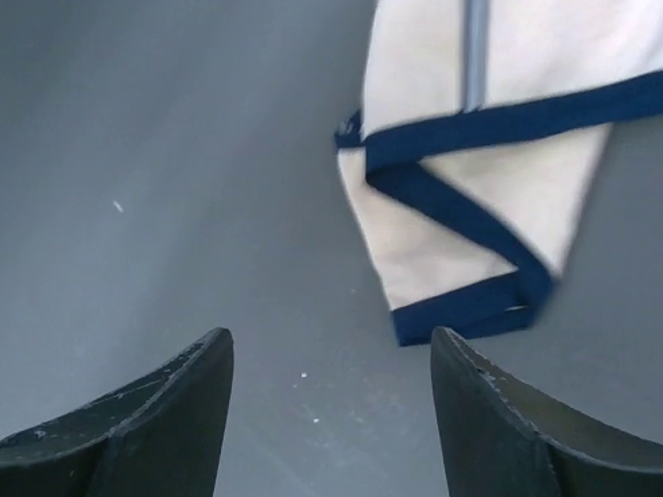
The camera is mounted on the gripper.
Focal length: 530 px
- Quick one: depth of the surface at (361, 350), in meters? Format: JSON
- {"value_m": 0.230}
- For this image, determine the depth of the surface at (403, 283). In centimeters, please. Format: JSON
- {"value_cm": 22.1}
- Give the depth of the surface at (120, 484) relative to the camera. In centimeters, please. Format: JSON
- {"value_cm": 7.0}
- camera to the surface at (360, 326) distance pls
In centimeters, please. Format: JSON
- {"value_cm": 23.1}
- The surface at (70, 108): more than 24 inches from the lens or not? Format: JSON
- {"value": false}
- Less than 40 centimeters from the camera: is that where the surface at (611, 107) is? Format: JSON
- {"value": true}
